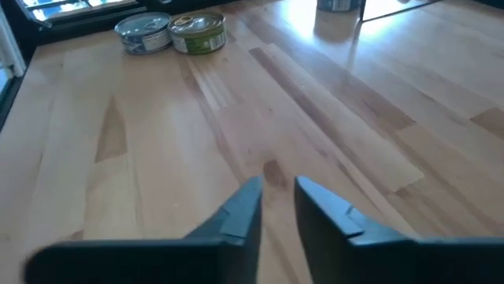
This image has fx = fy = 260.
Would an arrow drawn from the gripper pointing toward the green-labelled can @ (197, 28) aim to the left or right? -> Left.
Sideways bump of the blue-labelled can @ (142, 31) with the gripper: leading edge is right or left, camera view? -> Left.
